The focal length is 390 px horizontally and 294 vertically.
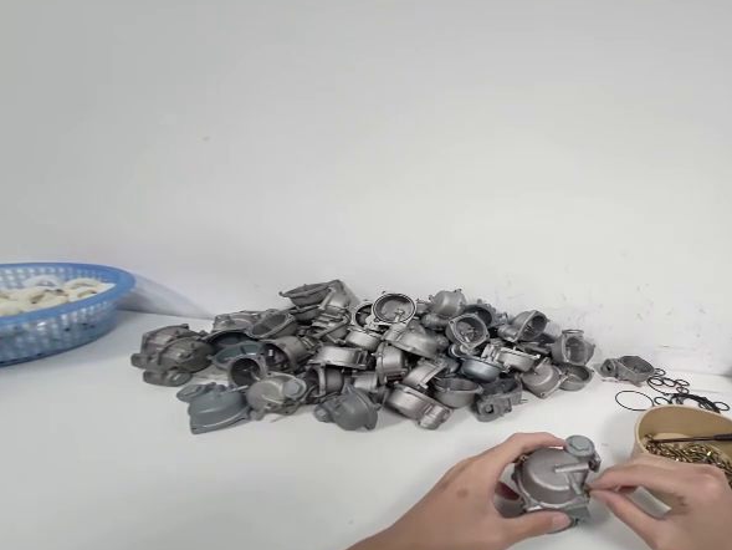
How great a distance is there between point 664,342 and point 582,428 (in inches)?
9.95

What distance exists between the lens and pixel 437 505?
27.8cm

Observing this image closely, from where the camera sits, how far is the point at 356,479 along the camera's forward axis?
1.306 feet

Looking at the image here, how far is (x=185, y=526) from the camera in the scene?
385 millimetres

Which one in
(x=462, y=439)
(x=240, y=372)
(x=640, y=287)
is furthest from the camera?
(x=240, y=372)

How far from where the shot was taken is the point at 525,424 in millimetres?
429

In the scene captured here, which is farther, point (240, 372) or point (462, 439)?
point (240, 372)

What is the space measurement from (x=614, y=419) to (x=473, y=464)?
0.822 ft

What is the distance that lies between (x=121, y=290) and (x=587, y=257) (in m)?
0.696

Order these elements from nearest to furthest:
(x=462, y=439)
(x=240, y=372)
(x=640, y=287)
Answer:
(x=462, y=439), (x=640, y=287), (x=240, y=372)

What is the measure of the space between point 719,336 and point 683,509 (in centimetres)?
42.1

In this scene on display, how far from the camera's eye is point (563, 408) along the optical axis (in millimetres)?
443

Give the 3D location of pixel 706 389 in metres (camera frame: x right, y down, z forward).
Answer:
(0.498, 0.235, 0.440)

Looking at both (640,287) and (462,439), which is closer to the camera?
(462,439)

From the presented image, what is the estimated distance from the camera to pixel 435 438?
431mm

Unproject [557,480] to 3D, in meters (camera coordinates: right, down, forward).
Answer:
(0.140, 0.214, 0.263)

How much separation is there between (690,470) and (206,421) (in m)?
0.479

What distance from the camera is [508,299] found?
22.49 inches

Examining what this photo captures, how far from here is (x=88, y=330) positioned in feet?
2.415

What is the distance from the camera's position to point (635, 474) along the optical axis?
22.0cm

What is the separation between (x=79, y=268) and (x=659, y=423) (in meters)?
0.920

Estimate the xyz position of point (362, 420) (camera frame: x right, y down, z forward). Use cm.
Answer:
(-0.3, 20.8, 44.6)
